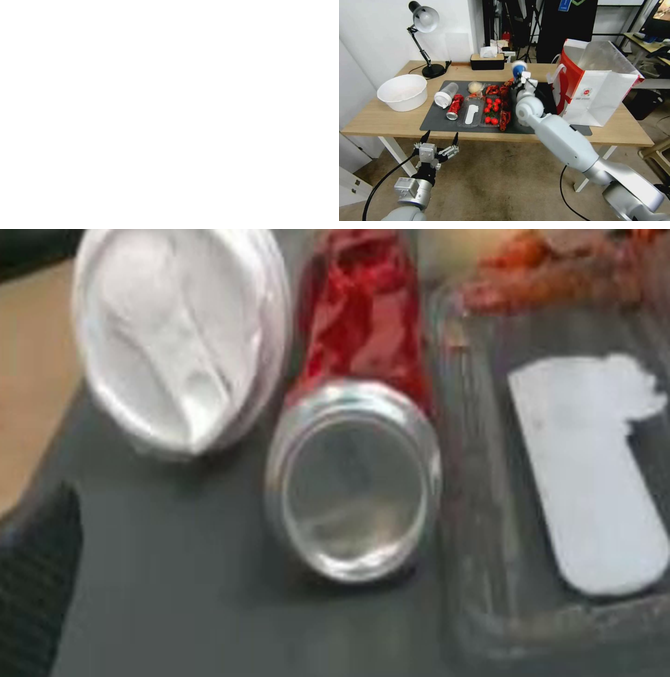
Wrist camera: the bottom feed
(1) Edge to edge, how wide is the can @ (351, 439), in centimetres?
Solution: approximately 5 cm
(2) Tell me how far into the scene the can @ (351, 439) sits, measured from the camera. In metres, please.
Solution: approximately 0.28 m
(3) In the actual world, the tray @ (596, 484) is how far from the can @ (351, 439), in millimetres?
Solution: approximately 91 mm
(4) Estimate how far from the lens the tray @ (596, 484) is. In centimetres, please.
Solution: approximately 31 cm
